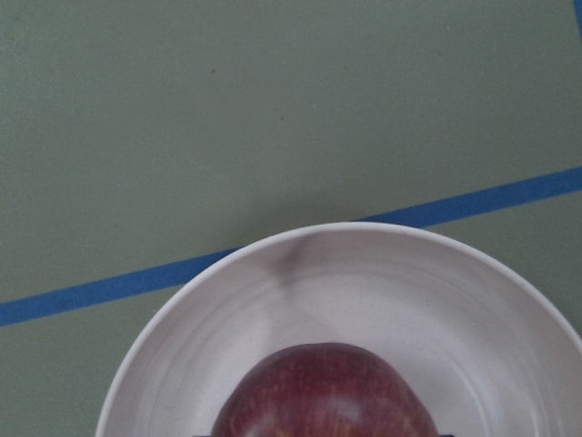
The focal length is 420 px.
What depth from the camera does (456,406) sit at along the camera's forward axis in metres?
0.174

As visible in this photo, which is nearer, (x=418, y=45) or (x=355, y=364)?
(x=355, y=364)

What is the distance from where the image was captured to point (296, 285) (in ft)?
0.564

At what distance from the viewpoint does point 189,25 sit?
182 mm

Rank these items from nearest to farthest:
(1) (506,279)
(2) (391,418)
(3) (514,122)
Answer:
(2) (391,418)
(1) (506,279)
(3) (514,122)

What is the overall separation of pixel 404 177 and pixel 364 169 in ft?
0.057

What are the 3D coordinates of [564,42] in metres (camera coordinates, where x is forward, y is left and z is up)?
(0.180, -0.117, 0.076)

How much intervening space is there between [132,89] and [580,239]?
0.666 ft

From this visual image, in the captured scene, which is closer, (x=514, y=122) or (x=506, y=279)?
(x=506, y=279)

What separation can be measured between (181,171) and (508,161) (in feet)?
0.462

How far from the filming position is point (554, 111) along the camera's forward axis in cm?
18.0

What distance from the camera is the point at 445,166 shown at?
0.181 m

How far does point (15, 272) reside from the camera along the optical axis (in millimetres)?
184

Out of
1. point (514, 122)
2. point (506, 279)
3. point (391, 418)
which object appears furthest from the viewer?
point (514, 122)

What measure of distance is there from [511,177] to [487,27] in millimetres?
65

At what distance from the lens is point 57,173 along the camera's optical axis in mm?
184

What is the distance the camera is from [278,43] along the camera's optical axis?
18.2 cm

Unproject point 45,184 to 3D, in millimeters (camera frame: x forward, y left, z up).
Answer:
(184, 107, 16)

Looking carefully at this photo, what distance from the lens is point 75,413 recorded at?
0.604 feet

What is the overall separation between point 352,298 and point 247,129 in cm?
8.4

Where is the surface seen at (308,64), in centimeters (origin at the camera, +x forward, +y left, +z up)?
(18.2, -0.8, 6.7)

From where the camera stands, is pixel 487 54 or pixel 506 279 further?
pixel 487 54

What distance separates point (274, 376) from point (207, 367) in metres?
0.045
